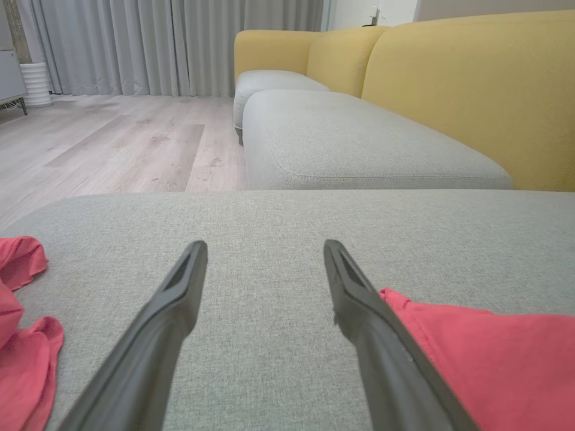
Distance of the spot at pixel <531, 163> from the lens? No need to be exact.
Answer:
The camera sees the spot at pixel <531, 163> at a depth of 0.69 metres.
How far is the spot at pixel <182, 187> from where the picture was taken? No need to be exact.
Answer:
From where the picture was taken, the spot at pixel <182, 187> is about 1.25 metres away.
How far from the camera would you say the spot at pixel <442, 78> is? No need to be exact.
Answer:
The spot at pixel <442, 78> sits 0.98 metres from the camera.
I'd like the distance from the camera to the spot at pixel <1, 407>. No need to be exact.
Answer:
Relative to the camera, the spot at pixel <1, 407> sits at a depth of 0.12 metres.
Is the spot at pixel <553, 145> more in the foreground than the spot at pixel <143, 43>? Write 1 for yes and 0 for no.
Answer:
1
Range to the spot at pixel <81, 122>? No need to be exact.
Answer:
From where the picture was taken, the spot at pixel <81, 122> is about 2.09 metres away.
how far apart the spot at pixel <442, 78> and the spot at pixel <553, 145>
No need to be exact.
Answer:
The real-world distance between the spot at pixel <442, 78> and the spot at pixel <553, 145> is approximately 0.45 metres.
